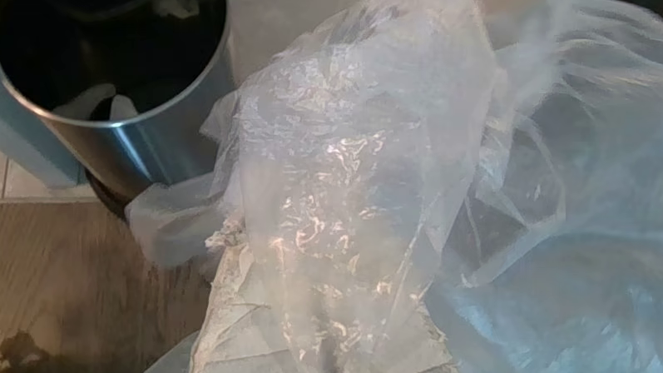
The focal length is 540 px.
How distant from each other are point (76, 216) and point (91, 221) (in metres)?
0.02

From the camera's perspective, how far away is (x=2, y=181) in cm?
65.9

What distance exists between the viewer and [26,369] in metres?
0.60

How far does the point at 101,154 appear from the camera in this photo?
0.44 meters

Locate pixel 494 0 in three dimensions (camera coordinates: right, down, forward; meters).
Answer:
(0.236, -0.274, 0.833)

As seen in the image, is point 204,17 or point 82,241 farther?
point 82,241

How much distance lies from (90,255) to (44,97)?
0.25 metres

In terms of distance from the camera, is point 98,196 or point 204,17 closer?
point 204,17

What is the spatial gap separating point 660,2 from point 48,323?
2.412 feet

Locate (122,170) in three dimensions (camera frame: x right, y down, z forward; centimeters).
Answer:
(-19.3, -1.5, 47.5)

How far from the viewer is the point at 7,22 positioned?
0.41 m

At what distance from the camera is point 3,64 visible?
15.51 inches

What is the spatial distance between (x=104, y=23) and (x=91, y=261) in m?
0.29

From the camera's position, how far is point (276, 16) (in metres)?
0.78

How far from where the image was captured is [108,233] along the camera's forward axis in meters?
0.66

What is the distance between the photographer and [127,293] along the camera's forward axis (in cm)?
63.8

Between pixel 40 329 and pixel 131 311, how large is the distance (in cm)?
11.3

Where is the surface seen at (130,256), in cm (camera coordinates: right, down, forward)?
(-25.5, 9.0, 65.3)

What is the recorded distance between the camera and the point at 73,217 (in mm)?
657

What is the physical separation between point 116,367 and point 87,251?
14.9 cm
